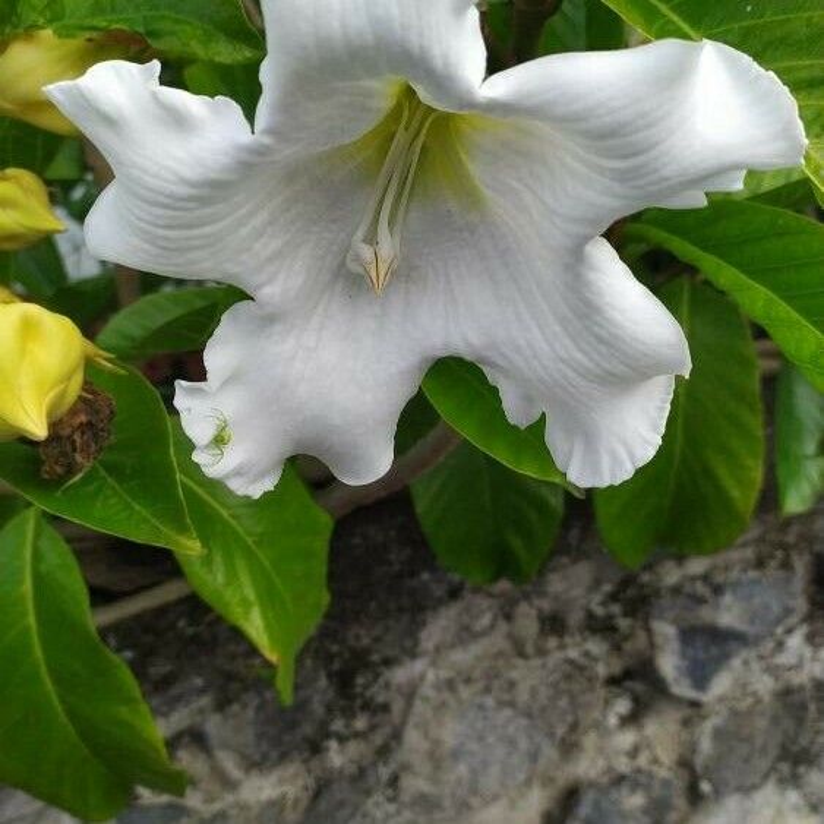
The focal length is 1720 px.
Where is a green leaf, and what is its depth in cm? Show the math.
Location: (695, 442)
Edge pixels: (643, 562), (733, 305)
Apparent size = √((733 − 643)² + (562 − 305)²) = 272 px
Real size ≈ 6.1 cm
Depth = focal length × real size / apparent size = 1720 × 6.1 / 272 = 38.6 cm
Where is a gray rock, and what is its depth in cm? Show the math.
Location: (719, 627)
Edge pixels: (657, 666), (799, 577)
Apparent size = √((799 − 657)² + (666 − 577)²) = 168 px
Real size ≈ 4.1 cm
Depth = focal length × real size / apparent size = 1720 × 4.1 / 168 = 42.0 cm
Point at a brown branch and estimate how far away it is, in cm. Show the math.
Location: (328, 499)
Edge pixels: (97, 625), (460, 438)
Apparent size = √((460 − 97)² + (625 − 438)²) = 408 px
Real size ≈ 9.2 cm
Depth = focal length × real size / apparent size = 1720 × 9.2 / 408 = 38.8 cm
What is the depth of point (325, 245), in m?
0.28
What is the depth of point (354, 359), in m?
0.28
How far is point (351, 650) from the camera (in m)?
0.41
